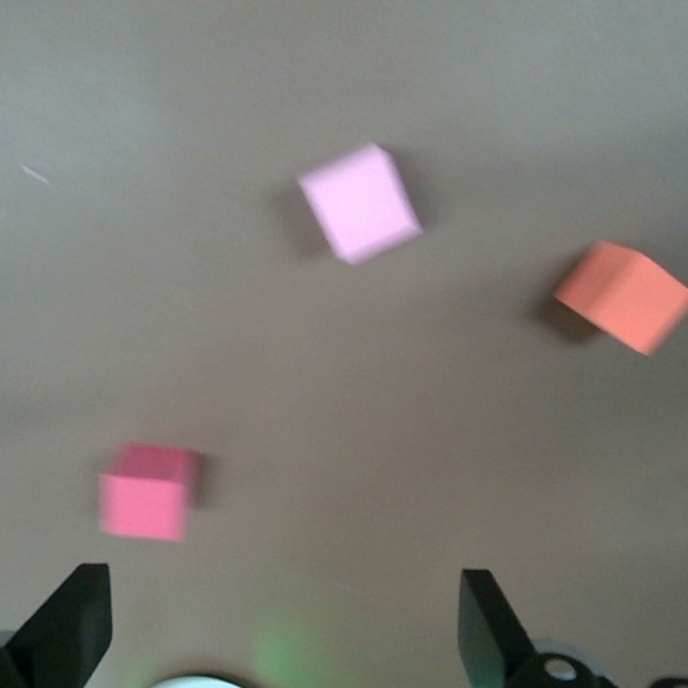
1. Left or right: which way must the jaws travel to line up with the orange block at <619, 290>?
right
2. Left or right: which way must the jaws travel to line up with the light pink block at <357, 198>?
right
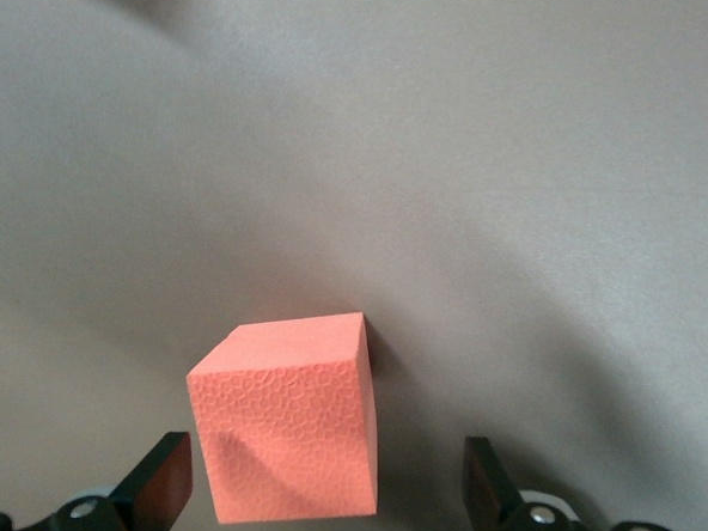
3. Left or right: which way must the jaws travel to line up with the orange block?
left
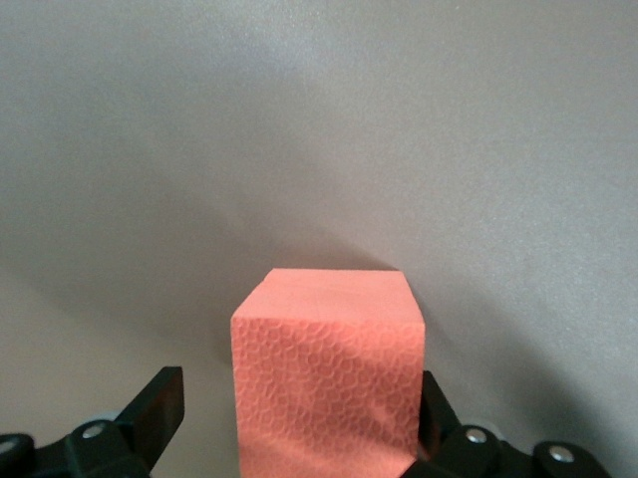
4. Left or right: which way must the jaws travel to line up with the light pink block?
right
